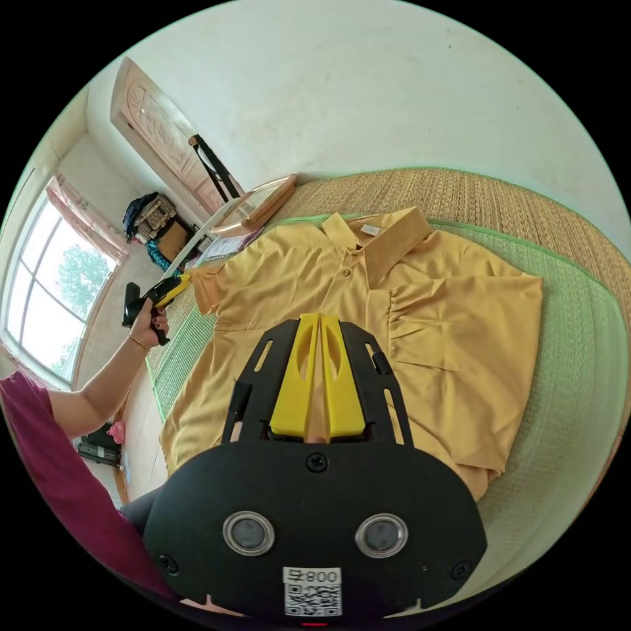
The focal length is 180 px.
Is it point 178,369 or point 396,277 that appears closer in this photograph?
point 396,277

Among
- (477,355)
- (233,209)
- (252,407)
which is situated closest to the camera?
(252,407)

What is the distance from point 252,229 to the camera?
0.613 m

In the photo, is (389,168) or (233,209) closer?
(389,168)

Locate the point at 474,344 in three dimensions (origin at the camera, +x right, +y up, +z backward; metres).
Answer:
(0.196, -0.031, -0.180)

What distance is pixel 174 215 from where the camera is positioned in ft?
5.272

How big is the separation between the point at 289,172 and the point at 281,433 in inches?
37.60

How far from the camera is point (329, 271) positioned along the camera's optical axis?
36.2 cm

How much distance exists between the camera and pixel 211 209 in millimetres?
1498

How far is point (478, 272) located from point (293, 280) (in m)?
0.355

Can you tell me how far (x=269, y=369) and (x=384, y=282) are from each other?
0.869ft

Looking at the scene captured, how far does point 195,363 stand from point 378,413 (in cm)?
52.1

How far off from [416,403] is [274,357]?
0.624ft

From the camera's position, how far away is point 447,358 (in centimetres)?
19.1

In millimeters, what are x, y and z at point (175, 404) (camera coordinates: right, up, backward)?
(-370, -219, -363)

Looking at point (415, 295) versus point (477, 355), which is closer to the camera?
point (477, 355)

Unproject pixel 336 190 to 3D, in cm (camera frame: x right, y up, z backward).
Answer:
(6.1, 43.8, -53.4)

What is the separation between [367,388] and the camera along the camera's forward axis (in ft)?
0.237

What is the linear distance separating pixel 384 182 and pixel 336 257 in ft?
1.099

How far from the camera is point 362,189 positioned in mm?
471

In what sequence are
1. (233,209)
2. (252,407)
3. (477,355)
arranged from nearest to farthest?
(252,407)
(477,355)
(233,209)

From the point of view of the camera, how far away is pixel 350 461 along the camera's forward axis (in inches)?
1.75

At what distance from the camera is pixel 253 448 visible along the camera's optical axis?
46mm
